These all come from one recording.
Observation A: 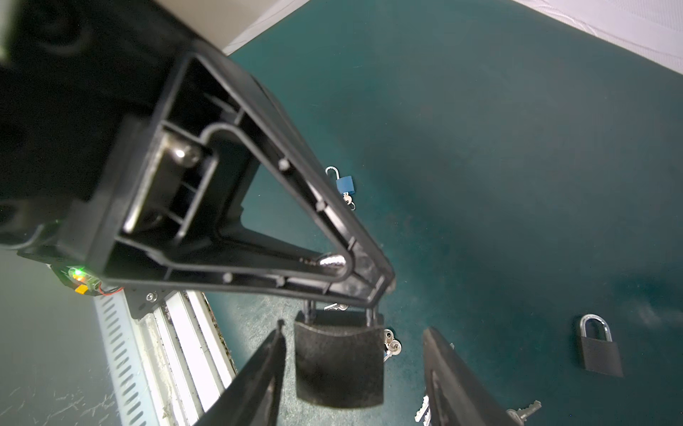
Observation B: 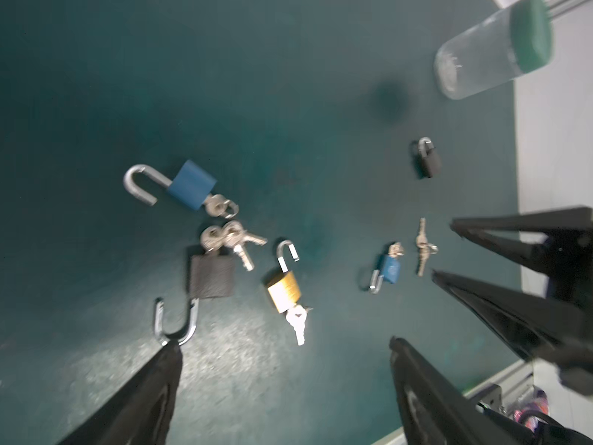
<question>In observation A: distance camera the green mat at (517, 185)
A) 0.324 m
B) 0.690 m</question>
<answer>A</answer>
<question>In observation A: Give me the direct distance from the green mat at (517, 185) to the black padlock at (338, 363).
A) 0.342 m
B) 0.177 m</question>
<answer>A</answer>
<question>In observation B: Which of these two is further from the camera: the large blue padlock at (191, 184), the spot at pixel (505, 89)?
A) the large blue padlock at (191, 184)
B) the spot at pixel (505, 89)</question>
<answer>B</answer>
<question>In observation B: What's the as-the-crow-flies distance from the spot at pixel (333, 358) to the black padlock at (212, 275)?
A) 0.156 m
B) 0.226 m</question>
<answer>A</answer>
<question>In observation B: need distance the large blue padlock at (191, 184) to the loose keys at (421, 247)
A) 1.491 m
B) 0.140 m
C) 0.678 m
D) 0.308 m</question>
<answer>D</answer>
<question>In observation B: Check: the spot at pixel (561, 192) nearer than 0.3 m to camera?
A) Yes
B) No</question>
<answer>B</answer>
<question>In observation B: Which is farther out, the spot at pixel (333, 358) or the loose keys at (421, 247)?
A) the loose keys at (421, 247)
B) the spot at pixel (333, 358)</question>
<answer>A</answer>
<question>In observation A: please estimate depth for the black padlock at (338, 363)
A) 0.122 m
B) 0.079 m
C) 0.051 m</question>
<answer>B</answer>
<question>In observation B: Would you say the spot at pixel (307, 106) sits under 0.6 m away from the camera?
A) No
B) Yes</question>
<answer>B</answer>
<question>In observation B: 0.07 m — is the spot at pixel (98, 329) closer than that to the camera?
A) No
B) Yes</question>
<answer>A</answer>
